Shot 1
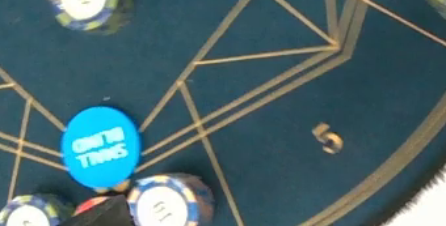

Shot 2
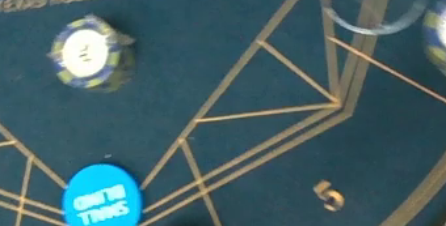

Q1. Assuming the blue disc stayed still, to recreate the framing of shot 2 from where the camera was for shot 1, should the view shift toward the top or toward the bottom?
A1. toward the top

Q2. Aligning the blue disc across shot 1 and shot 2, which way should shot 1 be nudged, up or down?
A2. down

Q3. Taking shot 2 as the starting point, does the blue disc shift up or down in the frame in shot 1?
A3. up

